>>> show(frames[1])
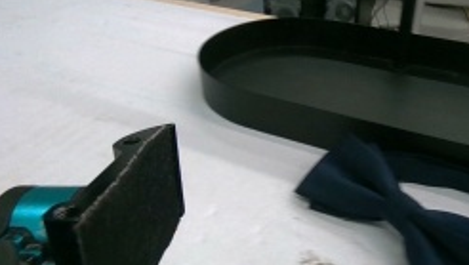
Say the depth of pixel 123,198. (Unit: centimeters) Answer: 7.8
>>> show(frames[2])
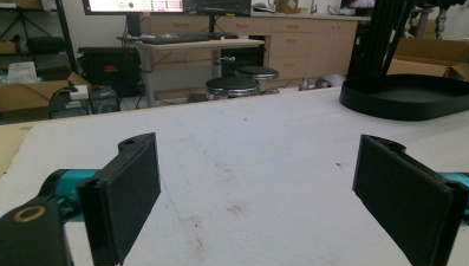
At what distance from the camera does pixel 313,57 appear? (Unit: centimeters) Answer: 271.0
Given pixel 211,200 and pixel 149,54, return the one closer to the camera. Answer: pixel 211,200
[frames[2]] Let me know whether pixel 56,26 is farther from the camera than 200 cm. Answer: Yes.
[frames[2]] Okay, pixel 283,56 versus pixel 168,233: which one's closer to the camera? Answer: pixel 168,233
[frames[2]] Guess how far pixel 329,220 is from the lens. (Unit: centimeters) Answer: 19.7
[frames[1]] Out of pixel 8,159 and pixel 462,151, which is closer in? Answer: pixel 462,151
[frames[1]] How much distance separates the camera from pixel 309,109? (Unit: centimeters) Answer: 25.3
